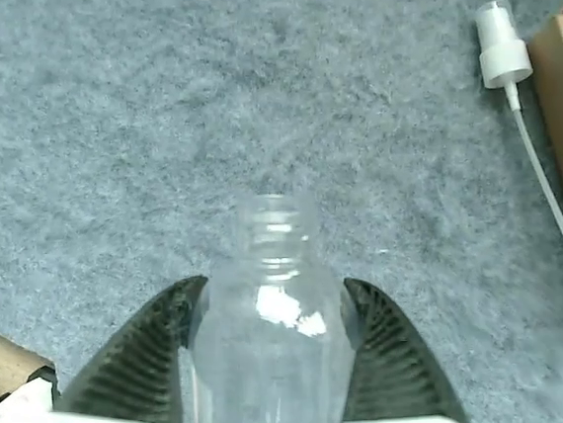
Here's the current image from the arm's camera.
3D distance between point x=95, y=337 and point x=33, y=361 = 4.4 centimeters
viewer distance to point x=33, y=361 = 26.5 centimeters
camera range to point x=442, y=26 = 24.7 centimeters
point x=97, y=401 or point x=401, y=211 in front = point x=97, y=401
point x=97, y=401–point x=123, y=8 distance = 25.2 centimeters
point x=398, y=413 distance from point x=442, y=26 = 22.7 centimeters
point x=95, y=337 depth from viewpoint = 25.7 centimeters
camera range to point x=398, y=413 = 8.0 centimeters
